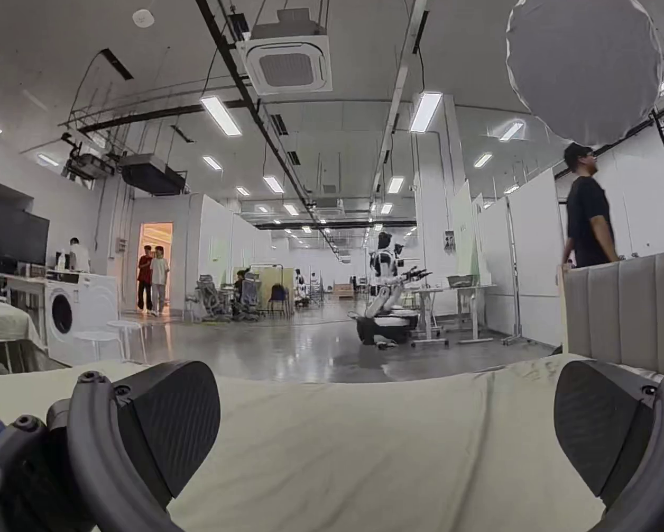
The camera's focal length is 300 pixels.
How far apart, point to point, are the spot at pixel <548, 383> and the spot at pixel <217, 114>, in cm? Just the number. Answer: 517
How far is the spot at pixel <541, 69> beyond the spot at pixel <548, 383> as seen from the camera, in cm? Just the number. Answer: 25
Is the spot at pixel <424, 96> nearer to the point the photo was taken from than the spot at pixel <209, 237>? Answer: yes
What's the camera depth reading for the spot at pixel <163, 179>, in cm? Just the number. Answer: 638
